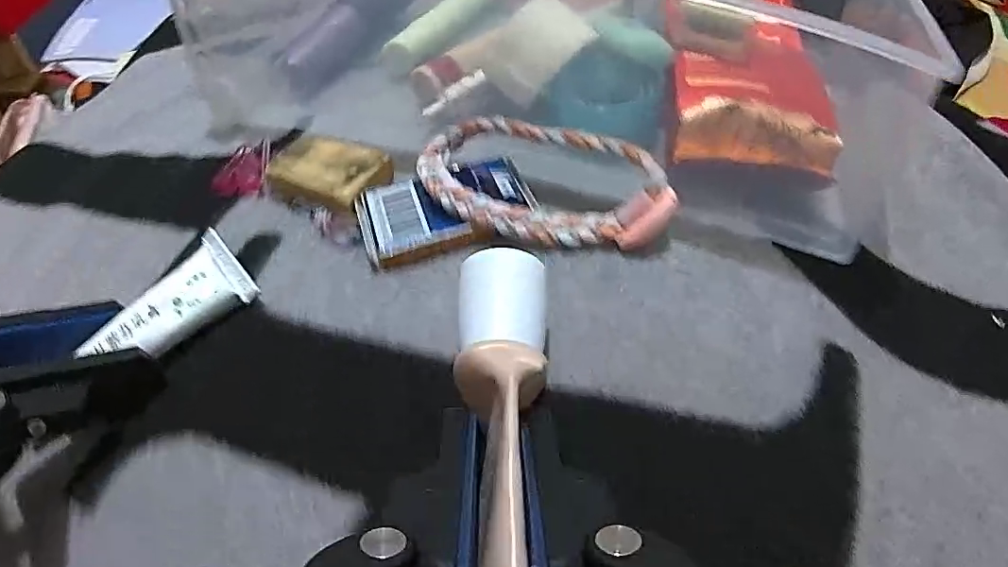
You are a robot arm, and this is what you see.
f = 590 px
Is the breadth of the white cap smaller than 40 mm?
A. No
B. Yes
-> B.
So how far is the gold bar at pixel x=331, y=169 from the blue barcode box at pixel x=406, y=221?
A. 26 mm
B. 37 mm
C. 18 mm
-> B.
How far away from the viewer does the gold bar sit?
A. 182 mm
B. 87 mm
C. 42 mm
-> A.
Distance between the white cap at pixel x=503, y=297 and the beige cosmetic tube at pixel x=505, y=462 please
A. 54 mm
B. 38 mm
C. 77 mm
D. 27 mm
-> B.
